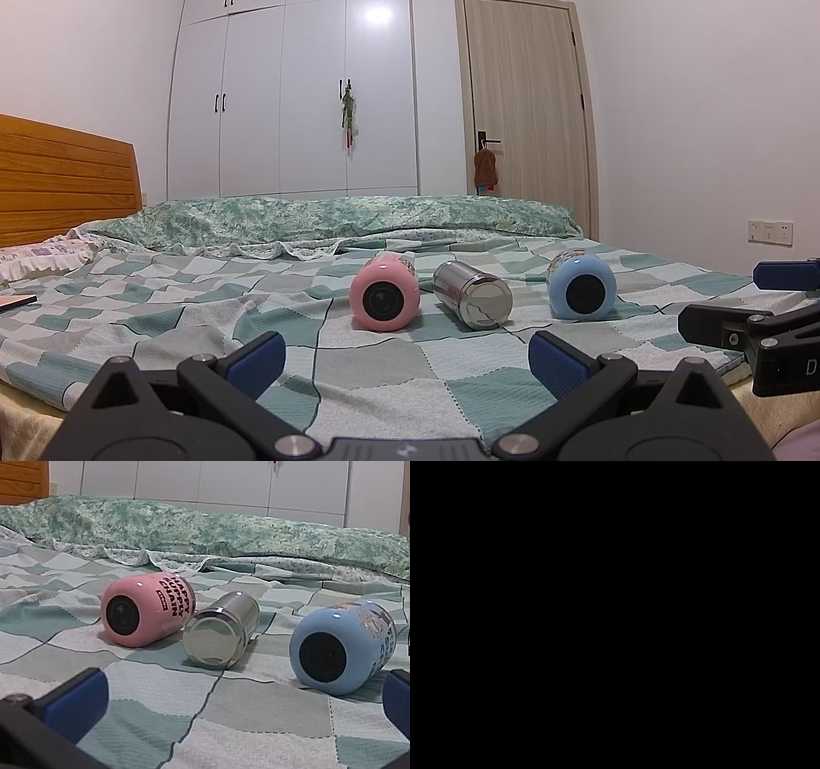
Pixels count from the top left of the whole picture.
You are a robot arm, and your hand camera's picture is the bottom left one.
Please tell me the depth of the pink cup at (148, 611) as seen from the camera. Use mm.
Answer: ~453 millimetres
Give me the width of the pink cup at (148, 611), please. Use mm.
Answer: ~77 millimetres
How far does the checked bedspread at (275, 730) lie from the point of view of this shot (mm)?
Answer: ~276 millimetres
